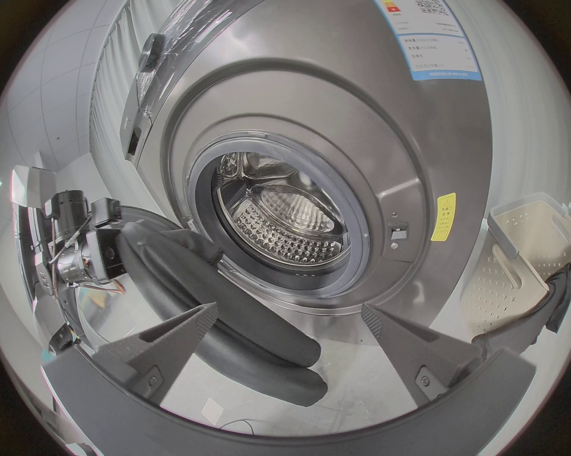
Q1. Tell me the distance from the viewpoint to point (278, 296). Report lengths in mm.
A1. ~359 mm

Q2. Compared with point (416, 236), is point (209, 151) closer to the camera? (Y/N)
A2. N

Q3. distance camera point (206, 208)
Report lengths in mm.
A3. ~301 mm

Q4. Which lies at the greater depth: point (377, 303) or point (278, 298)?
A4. point (278, 298)

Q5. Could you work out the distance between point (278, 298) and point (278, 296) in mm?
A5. ~11 mm

